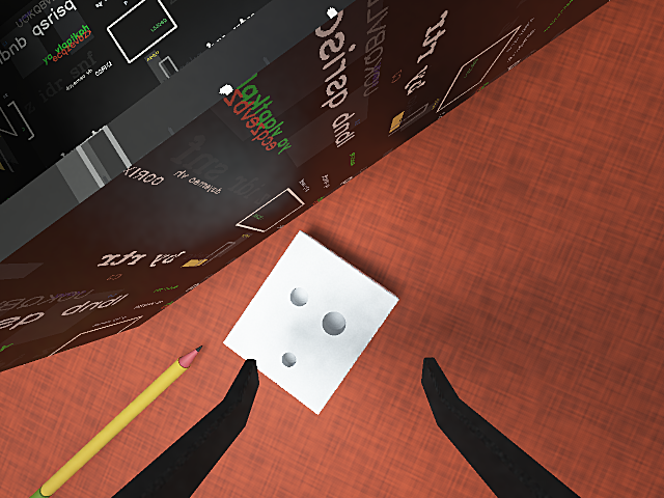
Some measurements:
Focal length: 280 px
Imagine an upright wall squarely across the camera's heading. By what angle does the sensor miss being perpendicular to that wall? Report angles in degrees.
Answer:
5 deg
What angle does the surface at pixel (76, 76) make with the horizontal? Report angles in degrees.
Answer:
0 deg
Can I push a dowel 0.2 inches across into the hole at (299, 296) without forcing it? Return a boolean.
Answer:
true
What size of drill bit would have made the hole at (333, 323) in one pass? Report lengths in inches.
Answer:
0.4 inches
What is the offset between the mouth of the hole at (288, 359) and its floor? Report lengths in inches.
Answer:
0.2 inches
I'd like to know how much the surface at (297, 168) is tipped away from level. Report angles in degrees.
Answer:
90 deg
